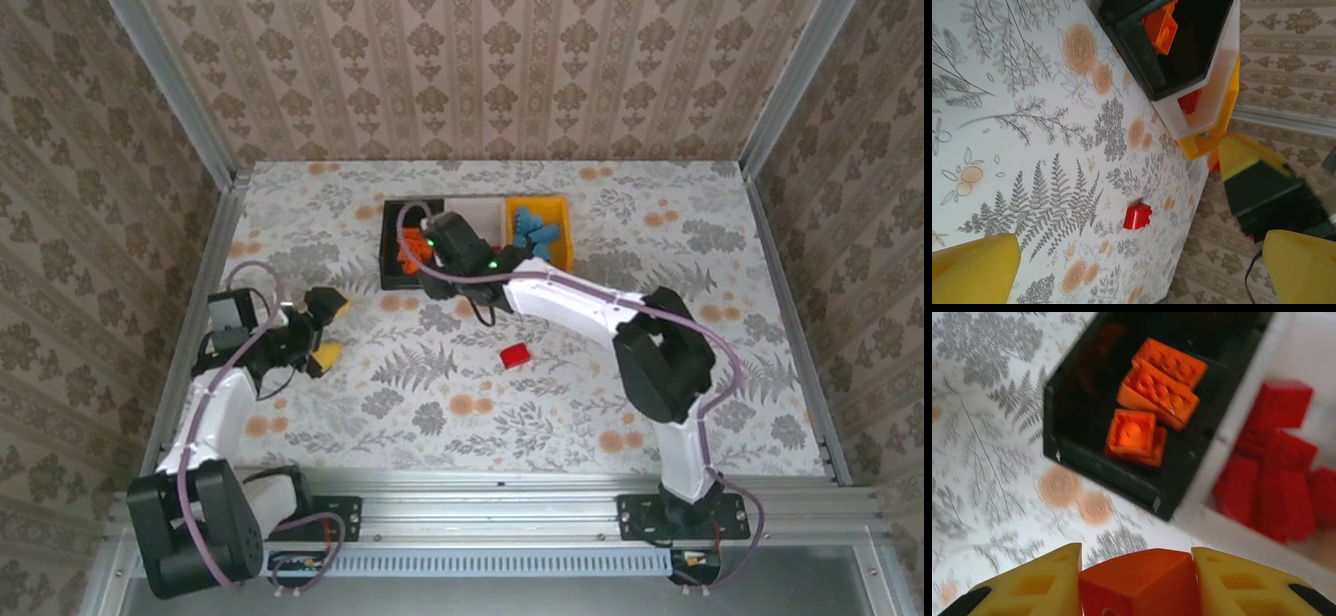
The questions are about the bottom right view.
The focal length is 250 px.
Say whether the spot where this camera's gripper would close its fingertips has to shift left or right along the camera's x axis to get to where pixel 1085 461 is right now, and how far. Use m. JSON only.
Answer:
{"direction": "left", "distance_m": 0.040}

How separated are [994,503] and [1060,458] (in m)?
0.089

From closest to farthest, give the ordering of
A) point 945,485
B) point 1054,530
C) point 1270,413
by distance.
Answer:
point 1270,413 < point 1054,530 < point 945,485

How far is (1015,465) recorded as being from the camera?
241 millimetres

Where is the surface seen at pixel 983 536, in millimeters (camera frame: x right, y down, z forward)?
(-139, 66, 223)

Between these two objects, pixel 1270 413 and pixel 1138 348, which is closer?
pixel 1270 413

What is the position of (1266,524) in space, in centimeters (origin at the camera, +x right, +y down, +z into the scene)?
(9.2, 4.2, 17.2)

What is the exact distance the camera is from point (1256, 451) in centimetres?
19.4

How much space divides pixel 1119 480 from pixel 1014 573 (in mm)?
118

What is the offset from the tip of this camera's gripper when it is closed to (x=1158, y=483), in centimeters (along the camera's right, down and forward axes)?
(1.5, -2.2, 8.5)

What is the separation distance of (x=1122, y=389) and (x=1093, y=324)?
54 mm

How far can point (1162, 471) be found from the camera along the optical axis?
0.727ft

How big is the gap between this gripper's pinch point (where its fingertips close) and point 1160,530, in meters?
0.121

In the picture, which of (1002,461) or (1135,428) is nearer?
(1135,428)

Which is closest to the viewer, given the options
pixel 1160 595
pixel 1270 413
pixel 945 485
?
pixel 1160 595

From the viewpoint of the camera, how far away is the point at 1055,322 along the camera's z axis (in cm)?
29.2

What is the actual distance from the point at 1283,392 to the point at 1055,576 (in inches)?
7.46

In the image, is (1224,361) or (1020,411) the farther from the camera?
(1020,411)

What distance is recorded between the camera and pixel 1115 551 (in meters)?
0.209

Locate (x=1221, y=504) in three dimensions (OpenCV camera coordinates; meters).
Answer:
(0.063, 0.030, 0.182)

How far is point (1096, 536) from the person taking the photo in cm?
21.4

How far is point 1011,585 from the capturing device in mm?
64

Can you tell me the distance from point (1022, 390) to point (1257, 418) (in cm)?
23.5

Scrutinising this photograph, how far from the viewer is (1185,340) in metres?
0.241

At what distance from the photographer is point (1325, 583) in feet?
0.492

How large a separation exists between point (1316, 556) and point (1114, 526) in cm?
15.9

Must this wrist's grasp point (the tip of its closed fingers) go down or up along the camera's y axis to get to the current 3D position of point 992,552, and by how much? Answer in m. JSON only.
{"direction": "down", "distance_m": 0.043}
